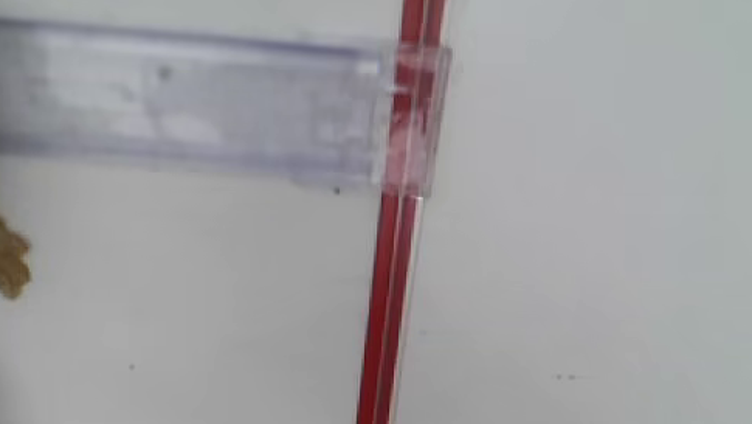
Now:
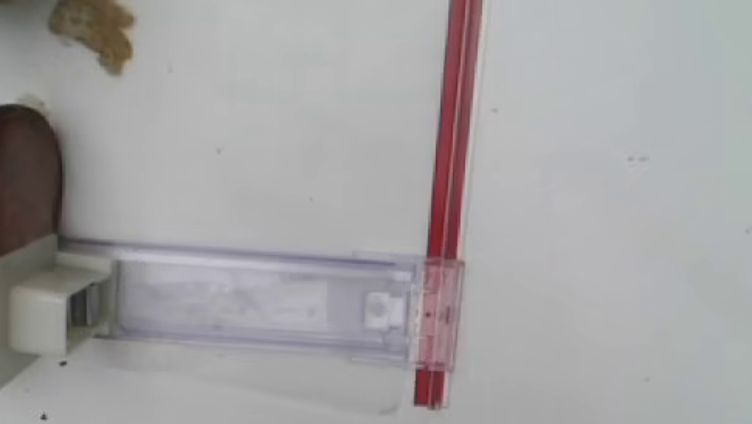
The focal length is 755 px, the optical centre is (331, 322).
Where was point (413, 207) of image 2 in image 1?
[335, 417]
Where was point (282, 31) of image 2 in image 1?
[193, 259]
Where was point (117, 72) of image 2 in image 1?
[14, 296]
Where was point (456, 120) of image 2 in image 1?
[379, 342]
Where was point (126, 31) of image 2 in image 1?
[21, 257]
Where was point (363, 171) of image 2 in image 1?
[284, 386]
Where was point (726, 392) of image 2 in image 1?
out of view
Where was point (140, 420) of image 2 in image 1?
out of view
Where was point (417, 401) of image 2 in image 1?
out of view
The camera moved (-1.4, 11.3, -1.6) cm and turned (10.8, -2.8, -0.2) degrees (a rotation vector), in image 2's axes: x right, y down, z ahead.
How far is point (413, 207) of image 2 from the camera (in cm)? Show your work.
In image 1: (335, 417)
Lens distortion: small
With the camera's turn undone = (335, 417) rotated by (-10.8, 2.8, 0.2) degrees = (372, 567)
Shift in y = 567 − 207 = 360 px
Pixels from centre = 567 − 322 = 245 px
Depth = (focal length × move down − pixels from centre × move ahead) / shift = (755 × 11.3 − 245 × (-1.6)) / 360 = (8531.5 − (-392)) / 360 = 8923.5 / 360 = 24.8 cm
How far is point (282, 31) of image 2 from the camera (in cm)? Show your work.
In image 1: (193, 259)
Lens distortion: small
With the camera's turn undone = (193, 259) rotated by (-10.8, 2.8, 0.2) degrees = (231, 401)
Shift in y = 401 − 31 = 370 px
Pixels from centre = 401 − 322 = 79 px
Depth = (focal length × move down − pixels from centre × move ahead) / shift = (755 × 11.3 − 79 × (-1.6)) / 370 = (8531.5 − (-126.4)) / 370 = 8657.9 / 370 = 23.4 cm
